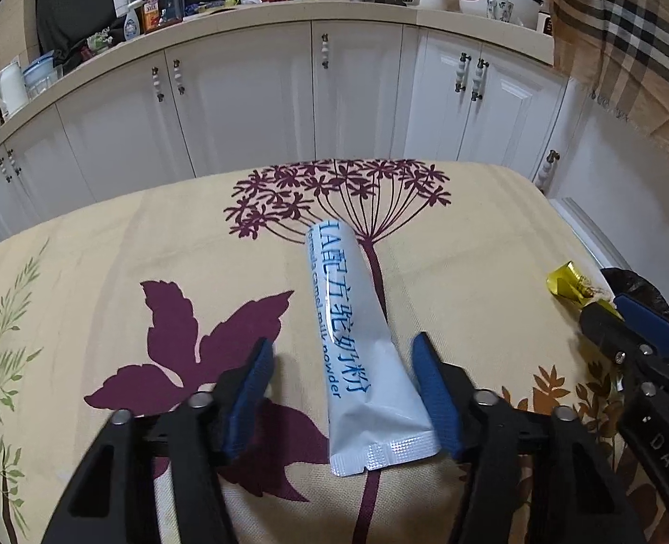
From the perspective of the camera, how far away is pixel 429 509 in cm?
8.0

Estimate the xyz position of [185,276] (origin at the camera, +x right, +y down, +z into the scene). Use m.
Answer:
(-0.088, 0.003, 0.155)

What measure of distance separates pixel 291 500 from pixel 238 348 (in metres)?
0.073

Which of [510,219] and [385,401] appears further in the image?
[510,219]

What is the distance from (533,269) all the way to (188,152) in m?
0.984

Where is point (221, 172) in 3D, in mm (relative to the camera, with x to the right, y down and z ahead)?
(-398, -345, 916)

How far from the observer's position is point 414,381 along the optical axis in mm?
116

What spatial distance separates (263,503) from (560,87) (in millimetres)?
674

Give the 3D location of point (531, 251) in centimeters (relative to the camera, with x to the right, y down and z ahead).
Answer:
(13.2, -1.4, 16.3)

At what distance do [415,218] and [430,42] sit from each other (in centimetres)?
84.1

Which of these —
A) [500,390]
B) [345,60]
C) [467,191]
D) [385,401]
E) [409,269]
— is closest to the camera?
[385,401]

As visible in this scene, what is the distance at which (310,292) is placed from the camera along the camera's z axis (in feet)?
0.486

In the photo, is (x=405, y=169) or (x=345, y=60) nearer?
(x=405, y=169)

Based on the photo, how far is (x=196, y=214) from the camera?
19.0 cm

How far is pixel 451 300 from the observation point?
142mm

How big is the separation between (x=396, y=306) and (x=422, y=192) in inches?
3.98

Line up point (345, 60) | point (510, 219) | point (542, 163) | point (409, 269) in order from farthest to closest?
point (345, 60)
point (542, 163)
point (510, 219)
point (409, 269)

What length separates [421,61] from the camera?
72.1 cm

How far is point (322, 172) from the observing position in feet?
0.702

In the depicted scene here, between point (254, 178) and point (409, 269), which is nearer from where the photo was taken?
point (409, 269)

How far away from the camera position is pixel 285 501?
85 mm

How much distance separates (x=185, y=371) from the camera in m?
0.119

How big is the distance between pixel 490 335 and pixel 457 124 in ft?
2.495
